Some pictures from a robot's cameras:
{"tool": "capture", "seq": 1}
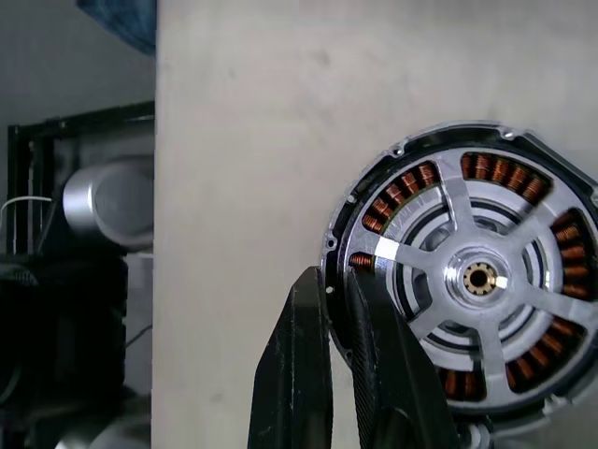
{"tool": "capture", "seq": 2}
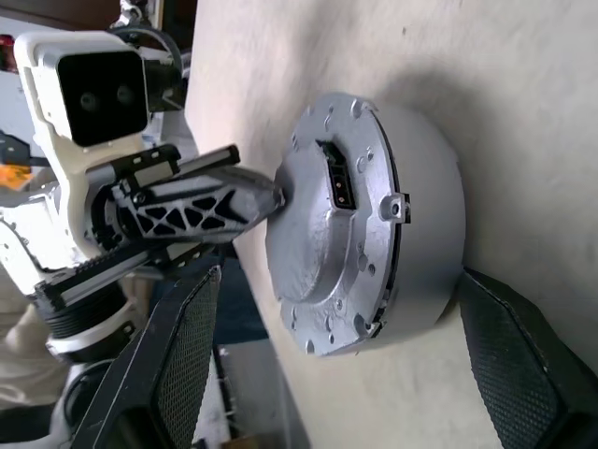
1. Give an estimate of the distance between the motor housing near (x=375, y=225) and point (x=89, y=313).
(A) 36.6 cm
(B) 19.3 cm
B
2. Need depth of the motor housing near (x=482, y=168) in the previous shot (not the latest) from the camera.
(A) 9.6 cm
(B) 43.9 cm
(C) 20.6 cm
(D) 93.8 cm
A
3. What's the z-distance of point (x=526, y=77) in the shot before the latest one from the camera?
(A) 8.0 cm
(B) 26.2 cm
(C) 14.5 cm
C
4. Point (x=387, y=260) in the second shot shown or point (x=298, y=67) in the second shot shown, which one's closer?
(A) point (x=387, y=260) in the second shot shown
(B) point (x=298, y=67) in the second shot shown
A
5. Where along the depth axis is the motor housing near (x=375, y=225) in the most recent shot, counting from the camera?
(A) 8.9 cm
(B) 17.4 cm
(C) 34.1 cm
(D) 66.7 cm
A
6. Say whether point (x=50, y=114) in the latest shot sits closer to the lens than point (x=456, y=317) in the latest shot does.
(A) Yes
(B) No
B
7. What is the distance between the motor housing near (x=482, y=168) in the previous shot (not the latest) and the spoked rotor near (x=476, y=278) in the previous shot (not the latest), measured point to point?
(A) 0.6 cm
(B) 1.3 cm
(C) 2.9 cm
C
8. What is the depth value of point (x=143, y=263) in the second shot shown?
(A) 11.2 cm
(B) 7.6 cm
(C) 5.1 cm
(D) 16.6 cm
D
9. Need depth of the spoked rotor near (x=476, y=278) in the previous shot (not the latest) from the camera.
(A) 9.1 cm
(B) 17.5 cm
A
